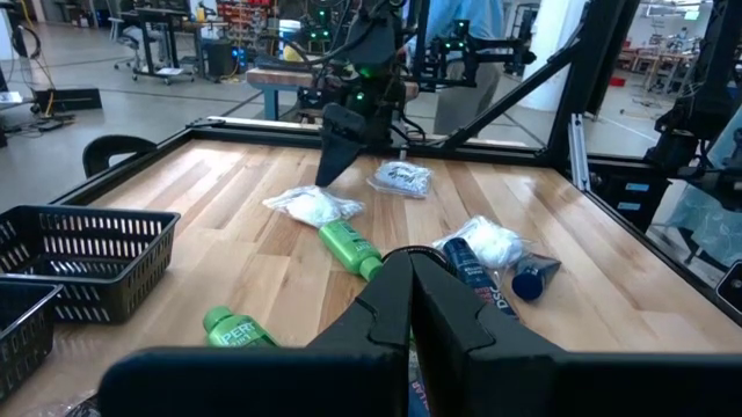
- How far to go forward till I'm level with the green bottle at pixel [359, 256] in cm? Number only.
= 24.4
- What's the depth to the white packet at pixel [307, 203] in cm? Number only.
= 49.0
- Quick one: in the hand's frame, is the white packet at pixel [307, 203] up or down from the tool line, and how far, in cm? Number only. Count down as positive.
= 10.1
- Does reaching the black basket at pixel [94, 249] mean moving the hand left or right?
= left
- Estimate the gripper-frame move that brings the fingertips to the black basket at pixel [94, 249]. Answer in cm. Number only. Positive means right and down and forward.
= [-28.9, 10.6, 23.8]
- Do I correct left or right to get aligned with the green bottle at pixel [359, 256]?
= left
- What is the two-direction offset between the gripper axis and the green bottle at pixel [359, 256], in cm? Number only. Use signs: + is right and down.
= [-2.5, 11.6]
